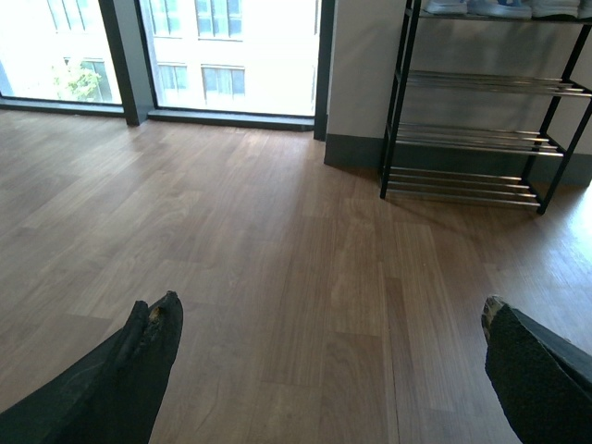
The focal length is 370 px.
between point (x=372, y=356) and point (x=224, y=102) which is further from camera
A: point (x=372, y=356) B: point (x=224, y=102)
B
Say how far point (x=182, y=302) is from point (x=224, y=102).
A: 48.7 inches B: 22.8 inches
A
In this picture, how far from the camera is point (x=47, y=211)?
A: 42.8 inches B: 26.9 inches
A
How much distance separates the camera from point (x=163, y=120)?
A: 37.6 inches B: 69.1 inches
B
